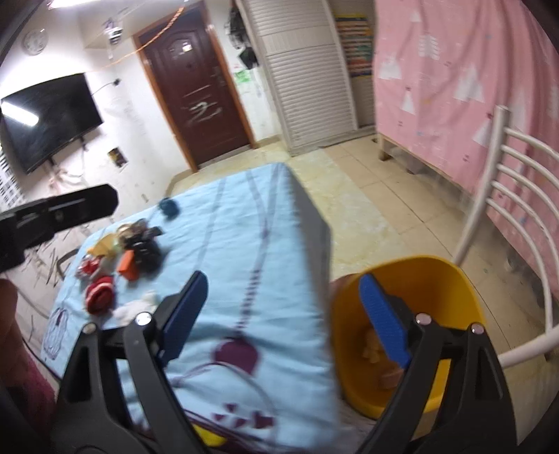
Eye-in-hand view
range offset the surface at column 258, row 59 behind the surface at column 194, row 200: 108.2 cm
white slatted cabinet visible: yes
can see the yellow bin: yes
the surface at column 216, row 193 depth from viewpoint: 34.2 cm
